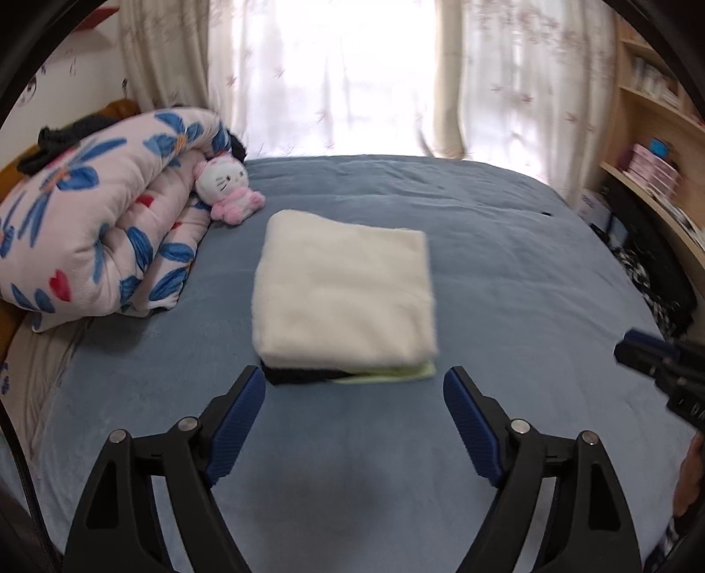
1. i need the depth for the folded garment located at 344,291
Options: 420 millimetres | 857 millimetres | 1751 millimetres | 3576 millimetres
420 millimetres
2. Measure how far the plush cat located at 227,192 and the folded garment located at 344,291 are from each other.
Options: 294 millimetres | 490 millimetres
490 millimetres
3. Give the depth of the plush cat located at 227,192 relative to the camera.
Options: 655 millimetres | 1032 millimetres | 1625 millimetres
655 millimetres
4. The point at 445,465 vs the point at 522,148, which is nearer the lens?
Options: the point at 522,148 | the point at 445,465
the point at 445,465
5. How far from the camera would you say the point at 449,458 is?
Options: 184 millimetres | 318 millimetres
318 millimetres
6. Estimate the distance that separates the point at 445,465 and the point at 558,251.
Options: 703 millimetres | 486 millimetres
703 millimetres
